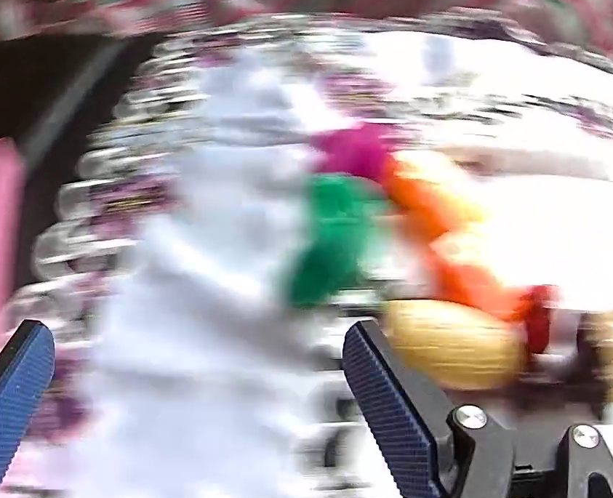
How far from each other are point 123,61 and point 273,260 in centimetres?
27.4

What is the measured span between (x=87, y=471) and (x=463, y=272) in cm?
22.5

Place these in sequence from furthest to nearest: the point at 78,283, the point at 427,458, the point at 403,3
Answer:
the point at 403,3, the point at 78,283, the point at 427,458

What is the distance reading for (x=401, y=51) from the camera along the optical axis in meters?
0.385

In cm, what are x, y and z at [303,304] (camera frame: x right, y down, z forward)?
(-0.1, 3.1, 24.7)

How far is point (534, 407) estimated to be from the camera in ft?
0.715

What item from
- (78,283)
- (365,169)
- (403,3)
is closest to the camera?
(78,283)

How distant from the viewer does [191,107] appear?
1.098 feet

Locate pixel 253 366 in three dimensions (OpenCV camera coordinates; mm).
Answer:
(-26, 61, 225)

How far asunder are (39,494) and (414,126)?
13.59 inches

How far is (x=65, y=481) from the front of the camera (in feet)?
0.580

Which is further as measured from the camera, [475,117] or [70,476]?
[475,117]

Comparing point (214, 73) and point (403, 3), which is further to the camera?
point (403, 3)

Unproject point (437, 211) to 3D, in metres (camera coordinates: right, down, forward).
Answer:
(0.084, -0.021, 0.275)

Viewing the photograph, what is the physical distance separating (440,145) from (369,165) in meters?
0.074

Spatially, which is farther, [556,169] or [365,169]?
[556,169]

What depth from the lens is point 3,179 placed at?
25.2 centimetres

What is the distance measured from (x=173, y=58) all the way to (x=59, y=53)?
0.512 feet

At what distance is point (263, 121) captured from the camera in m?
0.328

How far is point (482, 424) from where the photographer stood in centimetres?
7.9

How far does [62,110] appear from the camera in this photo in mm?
347

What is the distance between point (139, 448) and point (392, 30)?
1.375 feet

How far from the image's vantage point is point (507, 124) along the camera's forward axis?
13.31 inches
